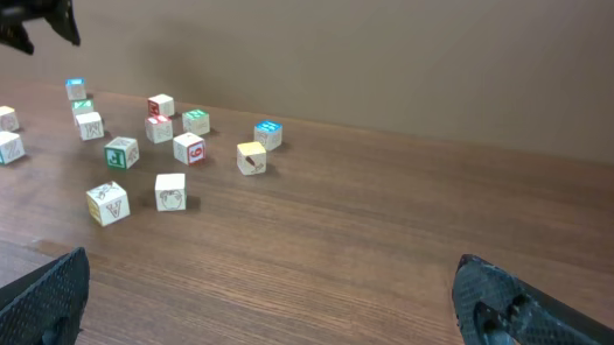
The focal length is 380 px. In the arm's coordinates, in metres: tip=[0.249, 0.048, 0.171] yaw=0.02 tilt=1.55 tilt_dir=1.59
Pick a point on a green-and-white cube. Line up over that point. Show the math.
Green-and-white cube: at (120, 150)
Spot straight below the gripper: below the picture
Offset right in the picture: about -0.185 m
Offset up in the picture: about 0.345 m
Picture right, in the arm's axes = (cos(yaw), sin(yaw)) = (cos(0.02), sin(0.02)) = (1.000, 0.020)
Picture up, in the arm's axes = (-sin(yaw), cos(yaw)) = (-0.020, 1.000)
Move = offset right * picture right + offset up * picture up = -0.185 * (1.000, 0.020) + 0.345 * (-0.020, 1.000) = (-0.192, 0.341) m
Goal = tip + move = (0.249, 0.048) + (-0.192, 0.341) = (0.057, 0.389) m
Length of the move = sqrt((-0.192)^2 + 0.341^2) = 0.391 m
Lined up already (within 0.02 m)? 0.391 >= 0.02, so no
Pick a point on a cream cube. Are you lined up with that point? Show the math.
Cream cube: at (107, 195)
Spot straight below the gripper: below the picture
Offset right in the picture: about -0.161 m
Offset up in the picture: about 0.245 m
Picture right, in the arm's axes = (cos(yaw), sin(yaw)) = (cos(0.02), sin(0.02)) = (1.000, 0.020)
Picture up, in the arm's axes = (-sin(yaw), cos(yaw)) = (-0.020, 1.000)
Move = offset right * picture right + offset up * picture up = -0.161 * (1.000, 0.020) + 0.245 * (-0.020, 1.000) = (-0.166, 0.242) m
Goal = tip + move = (0.249, 0.048) + (-0.166, 0.242) = (0.083, 0.290) m
Length of the move = sqrt((-0.166)^2 + 0.242^2) = 0.293 m
Lined up (within 0.02 m)? 0.293 >= 0.02, so no
